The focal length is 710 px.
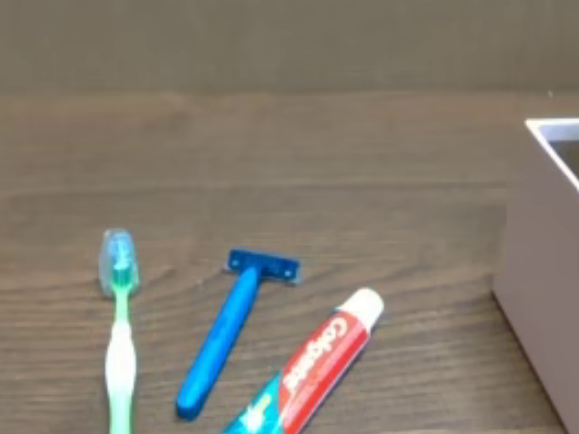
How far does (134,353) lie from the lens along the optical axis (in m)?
0.347

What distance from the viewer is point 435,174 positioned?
496mm

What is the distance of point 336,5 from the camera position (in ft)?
1.867

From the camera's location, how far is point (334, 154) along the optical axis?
1.702 ft

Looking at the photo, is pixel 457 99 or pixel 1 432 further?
pixel 457 99

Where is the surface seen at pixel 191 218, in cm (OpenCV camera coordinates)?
(-6.1, 0.0, 44.7)

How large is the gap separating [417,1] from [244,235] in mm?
267

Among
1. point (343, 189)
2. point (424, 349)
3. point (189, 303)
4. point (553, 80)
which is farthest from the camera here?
point (553, 80)

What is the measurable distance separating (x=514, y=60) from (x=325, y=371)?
39.3 cm

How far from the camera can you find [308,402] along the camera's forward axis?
309 mm

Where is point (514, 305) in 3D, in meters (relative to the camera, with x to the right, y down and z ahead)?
(0.114, 0.045, 0.362)

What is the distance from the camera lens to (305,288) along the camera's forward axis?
39.1 cm

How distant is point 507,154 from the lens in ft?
1.714

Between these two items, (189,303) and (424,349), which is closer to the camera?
(424,349)

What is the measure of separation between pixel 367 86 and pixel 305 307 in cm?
29.2

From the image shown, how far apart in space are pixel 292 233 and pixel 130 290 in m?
0.105

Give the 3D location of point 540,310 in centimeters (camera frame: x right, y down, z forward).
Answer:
(11.7, 4.3, 33.3)

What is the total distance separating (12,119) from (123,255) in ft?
0.807

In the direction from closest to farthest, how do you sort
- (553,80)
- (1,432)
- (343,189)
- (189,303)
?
(1,432) < (189,303) < (343,189) < (553,80)

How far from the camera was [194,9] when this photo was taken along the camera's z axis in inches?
22.21

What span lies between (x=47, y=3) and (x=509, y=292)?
414mm

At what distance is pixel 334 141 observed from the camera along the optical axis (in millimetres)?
536

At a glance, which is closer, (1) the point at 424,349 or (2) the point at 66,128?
(1) the point at 424,349
